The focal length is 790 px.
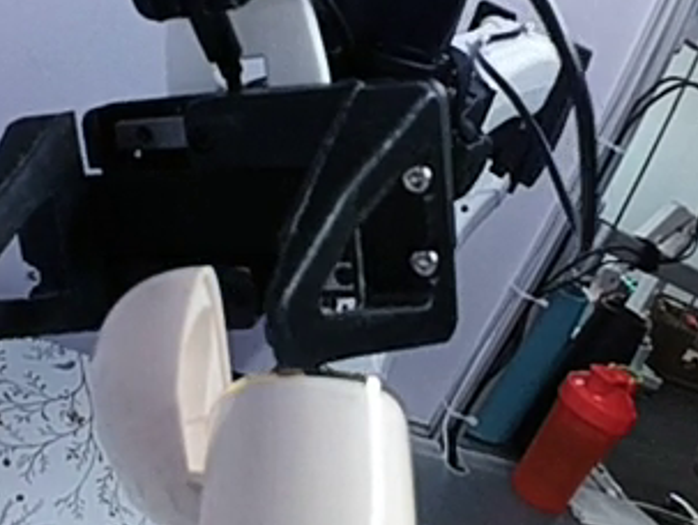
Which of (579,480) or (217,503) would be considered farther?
(579,480)

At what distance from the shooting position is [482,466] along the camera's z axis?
2.863 ft

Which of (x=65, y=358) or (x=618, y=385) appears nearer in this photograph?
(x=65, y=358)

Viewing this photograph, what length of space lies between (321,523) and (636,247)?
2.712 feet

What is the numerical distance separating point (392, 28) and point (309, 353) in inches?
6.04

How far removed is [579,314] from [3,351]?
61.3 centimetres

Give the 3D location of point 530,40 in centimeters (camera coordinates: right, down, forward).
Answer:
(12.6, -15.0, 51.3)

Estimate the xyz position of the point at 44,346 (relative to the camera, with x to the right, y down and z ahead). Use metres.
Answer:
(-0.280, 0.082, 0.691)

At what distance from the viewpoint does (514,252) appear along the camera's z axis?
82.9 cm

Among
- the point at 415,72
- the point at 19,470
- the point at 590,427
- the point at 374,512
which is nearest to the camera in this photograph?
the point at 374,512

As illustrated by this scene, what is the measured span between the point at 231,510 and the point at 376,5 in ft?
0.730

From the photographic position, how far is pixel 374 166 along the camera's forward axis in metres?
0.167

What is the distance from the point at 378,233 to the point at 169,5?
0.276 feet

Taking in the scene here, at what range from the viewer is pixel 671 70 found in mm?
770

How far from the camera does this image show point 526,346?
87.4cm

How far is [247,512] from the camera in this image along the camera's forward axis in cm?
7.0

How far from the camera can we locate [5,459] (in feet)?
1.743

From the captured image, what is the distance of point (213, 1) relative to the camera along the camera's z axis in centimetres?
20.0

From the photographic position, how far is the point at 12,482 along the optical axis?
51.5 centimetres

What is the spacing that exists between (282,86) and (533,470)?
730mm

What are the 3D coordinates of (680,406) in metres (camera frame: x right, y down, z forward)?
(1.781, 0.803, 3.956)

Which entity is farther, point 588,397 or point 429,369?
point 429,369

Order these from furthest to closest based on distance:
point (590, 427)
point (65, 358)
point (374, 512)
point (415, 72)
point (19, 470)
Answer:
point (590, 427) > point (65, 358) > point (19, 470) > point (415, 72) > point (374, 512)
